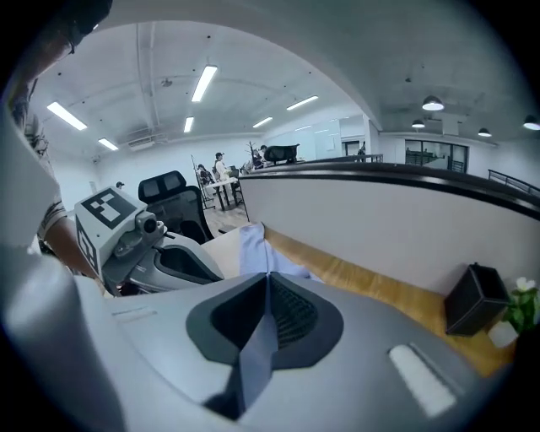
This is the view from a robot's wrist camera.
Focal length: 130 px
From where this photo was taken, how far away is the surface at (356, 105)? ~3.15 m
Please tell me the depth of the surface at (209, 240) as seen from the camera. ~0.93 m
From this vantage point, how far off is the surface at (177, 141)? ~3.98 m
